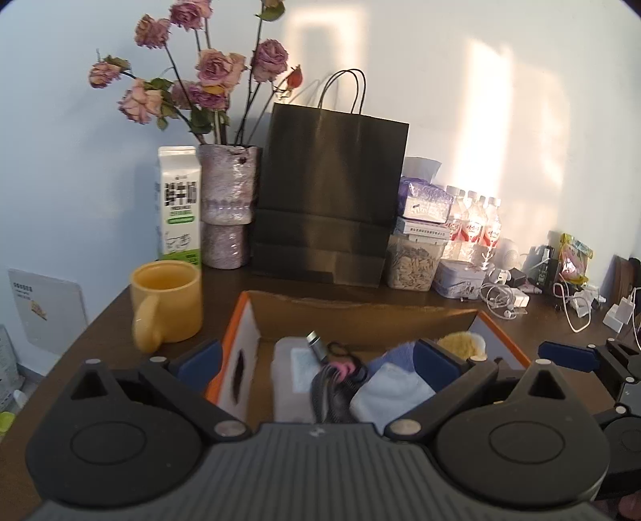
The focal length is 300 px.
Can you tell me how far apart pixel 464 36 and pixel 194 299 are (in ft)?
2.67

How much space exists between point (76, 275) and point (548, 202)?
1.42 m

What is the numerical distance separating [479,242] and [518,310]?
19.4 cm

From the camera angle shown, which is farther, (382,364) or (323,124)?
(323,124)

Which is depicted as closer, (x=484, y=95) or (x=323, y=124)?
(x=323, y=124)

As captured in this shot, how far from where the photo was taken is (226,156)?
0.49 meters

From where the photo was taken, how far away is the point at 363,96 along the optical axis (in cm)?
56.2

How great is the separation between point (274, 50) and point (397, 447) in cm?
50.4

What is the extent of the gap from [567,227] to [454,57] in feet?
2.05

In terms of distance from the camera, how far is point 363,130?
0.50 meters

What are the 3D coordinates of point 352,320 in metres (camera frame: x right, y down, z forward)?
(0.044, 0.068, 0.376)

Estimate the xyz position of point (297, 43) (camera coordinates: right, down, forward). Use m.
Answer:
(-0.046, -0.487, 0.516)

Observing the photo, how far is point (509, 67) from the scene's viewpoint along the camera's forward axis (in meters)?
0.53

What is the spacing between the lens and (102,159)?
1.875ft

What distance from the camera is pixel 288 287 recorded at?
1.821 feet

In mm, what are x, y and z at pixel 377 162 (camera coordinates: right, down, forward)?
(108, -192, 519)

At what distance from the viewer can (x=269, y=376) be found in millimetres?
320

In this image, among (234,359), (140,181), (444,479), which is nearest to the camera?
(444,479)

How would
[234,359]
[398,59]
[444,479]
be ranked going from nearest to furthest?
1. [444,479]
2. [234,359]
3. [398,59]

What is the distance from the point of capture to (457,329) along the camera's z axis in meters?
0.40

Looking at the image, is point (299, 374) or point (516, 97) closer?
point (299, 374)

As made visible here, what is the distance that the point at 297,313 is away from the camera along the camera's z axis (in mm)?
367

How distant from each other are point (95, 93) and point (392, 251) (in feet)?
2.73
